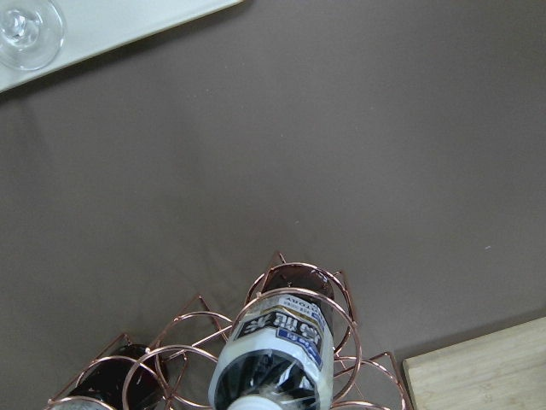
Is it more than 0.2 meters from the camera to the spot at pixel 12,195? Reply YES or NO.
YES
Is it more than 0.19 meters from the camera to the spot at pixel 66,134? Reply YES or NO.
YES
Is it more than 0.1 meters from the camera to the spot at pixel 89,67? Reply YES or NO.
YES
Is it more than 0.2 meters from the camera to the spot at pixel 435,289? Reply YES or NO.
YES
